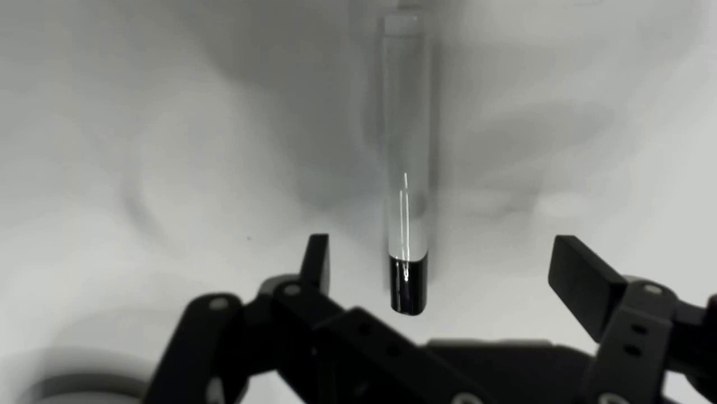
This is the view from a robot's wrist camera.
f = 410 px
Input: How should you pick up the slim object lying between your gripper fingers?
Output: Grip it gently across its narrow sides
Input: Distance from camera to the marker located at (406, 141): does it exceed 350mm? Reply YES or NO.
Output: NO
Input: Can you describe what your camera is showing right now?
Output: A grey marker-like object with a black end lies on a pale surface, with your open black gripper fingers at the bottom of the view and part of a dark round object in the lower left corner.
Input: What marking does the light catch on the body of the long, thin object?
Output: Thin, bright white streaks of glare
Input: The surface at (359, 25) to the surface at (679, 132), how far? Use a full sentence.
Output: The vector from the surface at (359, 25) to the surface at (679, 132) has a length of 145mm.
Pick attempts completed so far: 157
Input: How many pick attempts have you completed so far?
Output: 157 pick attempts
